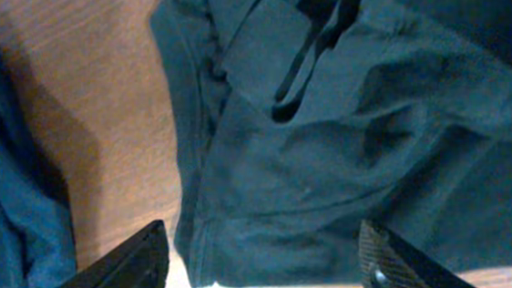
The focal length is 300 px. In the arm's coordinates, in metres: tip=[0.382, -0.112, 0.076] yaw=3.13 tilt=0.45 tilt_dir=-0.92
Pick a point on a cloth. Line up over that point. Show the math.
Cloth: at (361, 75)
Going straight down, the gripper lands at: (303, 176)
Error right in the picture ~ 0.028 m
Error up in the picture ~ 0.055 m
Picture right, in the arm's axes = (cos(yaw), sin(yaw)) = (cos(3.13), sin(3.13)) = (-1.000, 0.012)
Picture up, in the arm's axes = (-sin(yaw), cos(yaw)) = (-0.012, -1.000)
Move = error right * picture right + error up * picture up = 0.028 * (-1.000, 0.012) + 0.055 * (-0.012, -1.000) = (-0.029, -0.055) m
New position = tip + move = (0.382, -0.112) + (-0.029, -0.055) = (0.353, -0.167) m
Length of the move = sqrt((-0.029)**2 + (-0.055)**2) = 0.062 m
Lined up to begin with (within 0.02 m)? 0.062 >= 0.02, so no
